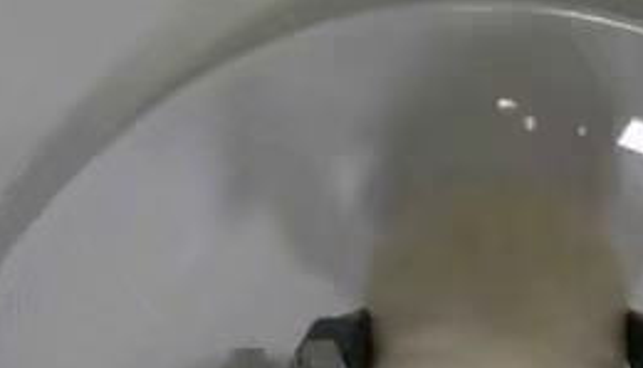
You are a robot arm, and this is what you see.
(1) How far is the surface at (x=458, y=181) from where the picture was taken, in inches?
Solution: Approx. 9.3 in.
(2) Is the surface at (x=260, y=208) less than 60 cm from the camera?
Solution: Yes.
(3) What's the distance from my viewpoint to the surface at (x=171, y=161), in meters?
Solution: Approx. 0.230 m.
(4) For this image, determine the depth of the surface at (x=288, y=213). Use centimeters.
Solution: Approx. 23.9 cm.
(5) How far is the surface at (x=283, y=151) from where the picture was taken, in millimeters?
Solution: Approx. 233 mm.
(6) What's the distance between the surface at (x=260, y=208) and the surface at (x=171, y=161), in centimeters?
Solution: Approx. 2.8 cm.
